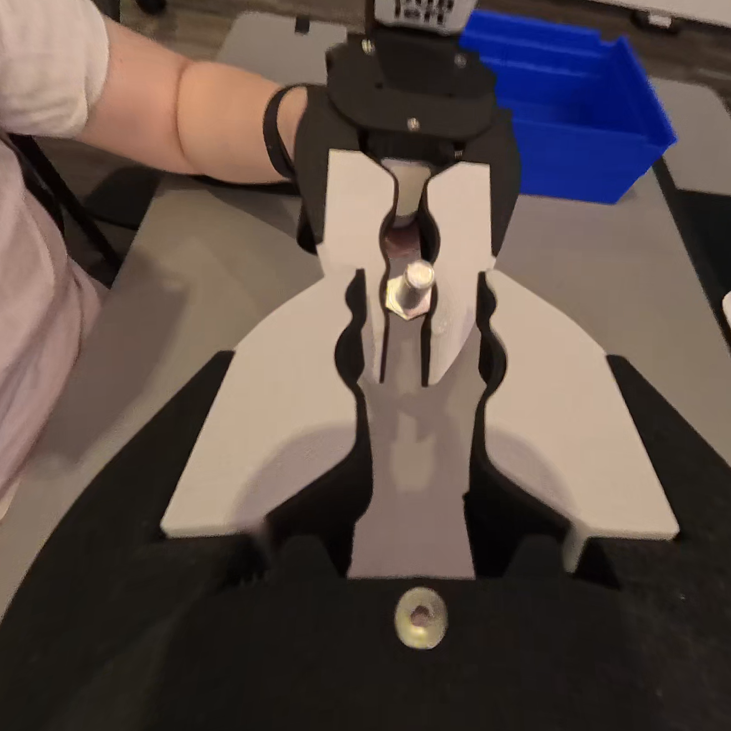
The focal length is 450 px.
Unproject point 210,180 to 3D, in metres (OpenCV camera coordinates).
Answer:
(-0.154, -0.193, 0.459)

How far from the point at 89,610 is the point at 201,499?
0.02m

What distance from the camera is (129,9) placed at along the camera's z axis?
1825 millimetres

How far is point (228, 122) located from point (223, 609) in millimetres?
389

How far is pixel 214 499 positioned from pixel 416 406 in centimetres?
30.5

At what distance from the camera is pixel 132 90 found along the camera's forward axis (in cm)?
35.0

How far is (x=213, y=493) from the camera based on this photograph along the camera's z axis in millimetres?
72

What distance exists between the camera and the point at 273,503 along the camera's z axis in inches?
2.72

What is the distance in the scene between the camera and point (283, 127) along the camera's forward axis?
29.4 cm

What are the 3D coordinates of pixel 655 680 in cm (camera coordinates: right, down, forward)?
(2.9, 3.1, 4.5)

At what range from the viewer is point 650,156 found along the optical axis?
40.4 cm

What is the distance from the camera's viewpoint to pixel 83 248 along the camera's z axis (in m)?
1.26

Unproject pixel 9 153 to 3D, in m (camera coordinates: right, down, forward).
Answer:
(-0.259, -0.161, 0.351)

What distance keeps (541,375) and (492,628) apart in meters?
0.05

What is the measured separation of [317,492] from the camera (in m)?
0.07

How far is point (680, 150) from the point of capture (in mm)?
537
